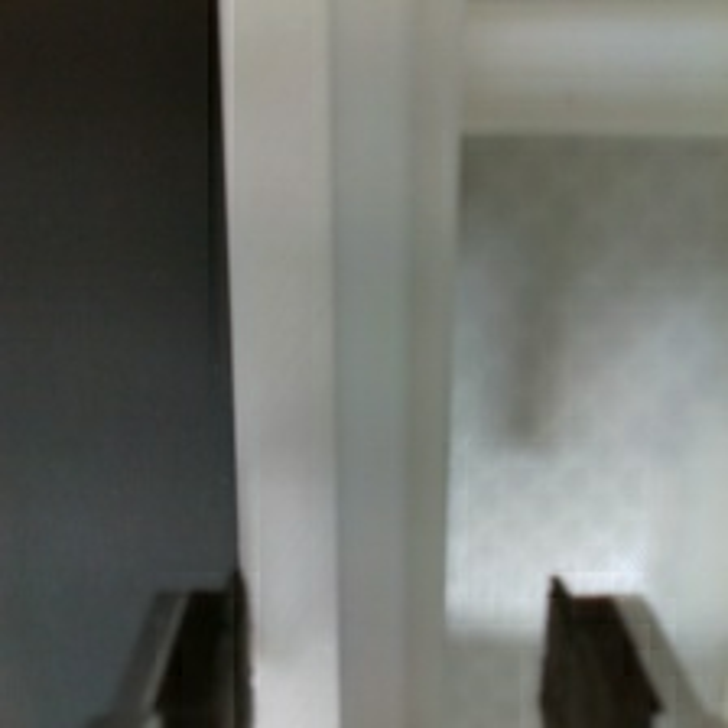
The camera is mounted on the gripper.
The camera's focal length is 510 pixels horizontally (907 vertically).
farther from camera (the surface at x=222, y=326 vs the surface at x=92, y=658): the surface at x=92, y=658
measured depth of the surface at x=125, y=511: 12.4cm
measured distance the surface at x=632, y=446 to the surface at x=125, y=511: 11.6cm
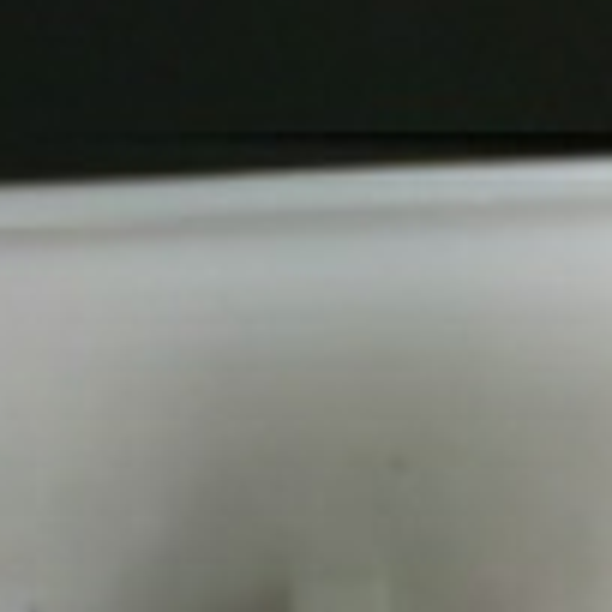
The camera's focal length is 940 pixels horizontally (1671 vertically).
farther from camera (the surface at x=441, y=417 vs the surface at x=285, y=15): the surface at x=285, y=15
measured depth of the surface at x=69, y=591: 8.0cm
measured distance the surface at x=147, y=411 to the surface at x=423, y=597: 2.5cm
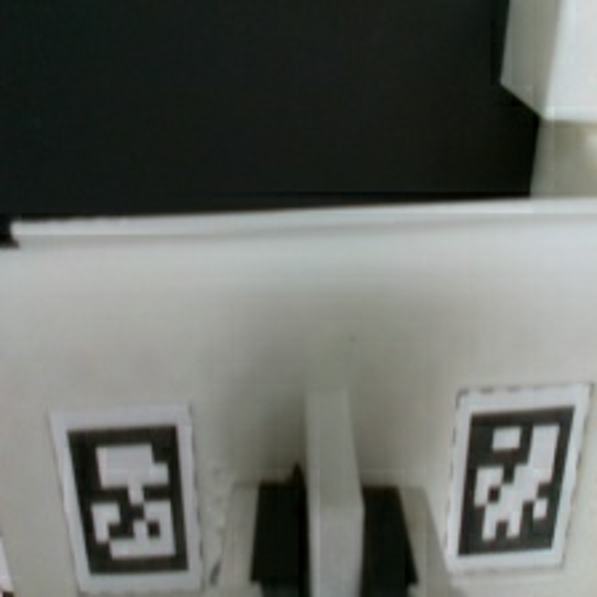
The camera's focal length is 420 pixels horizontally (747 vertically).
farther from camera (the surface at x=123, y=99 vs the surface at x=318, y=275): the surface at x=123, y=99
measured depth of the surface at x=265, y=195: 13.9cm
measured distance the surface at x=318, y=275 to the surface at x=425, y=465: 3.2cm
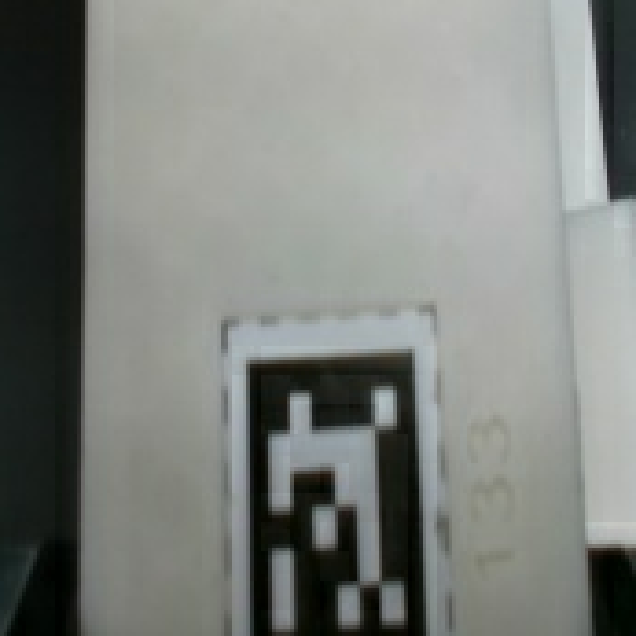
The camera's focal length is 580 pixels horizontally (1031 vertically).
farther from camera (the surface at x=1, y=292 vs the surface at x=571, y=156): the surface at x=1, y=292
measured depth of the surface at x=42, y=417: 28.8cm
measured distance the surface at x=42, y=417 to the surface at x=575, y=68: 25.8cm
